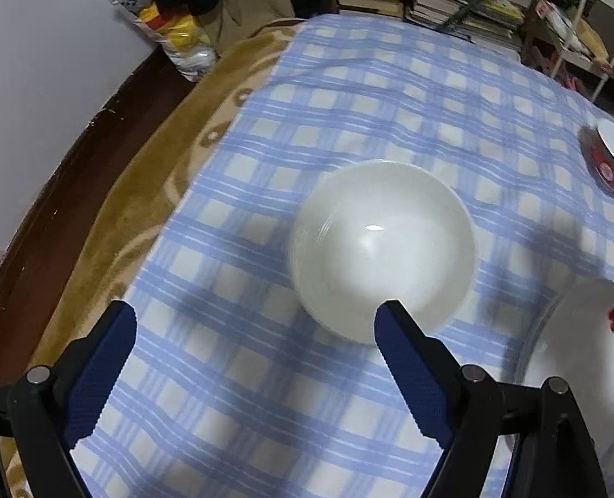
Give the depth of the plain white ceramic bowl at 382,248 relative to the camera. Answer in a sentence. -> In this image, the depth of the plain white ceramic bowl at 382,248 is roughly 28.3 cm.
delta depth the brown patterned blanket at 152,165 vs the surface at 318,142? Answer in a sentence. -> Compared with the surface at 318,142, the brown patterned blanket at 152,165 is farther from the lens by 9.9 cm.
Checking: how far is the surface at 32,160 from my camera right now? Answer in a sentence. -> Measured from the camera, the surface at 32,160 is 69.1 cm away.
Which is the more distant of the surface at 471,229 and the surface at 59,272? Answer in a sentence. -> As for the surface at 471,229 and the surface at 59,272, the farther away is the surface at 59,272.
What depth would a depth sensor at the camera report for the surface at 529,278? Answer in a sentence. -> The z-distance from the camera to the surface at 529,278 is 26.6 cm.
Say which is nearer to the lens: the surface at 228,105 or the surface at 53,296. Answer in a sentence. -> Comparing how far the surface at 228,105 and the surface at 53,296 are from the camera, the nearer is the surface at 228,105.
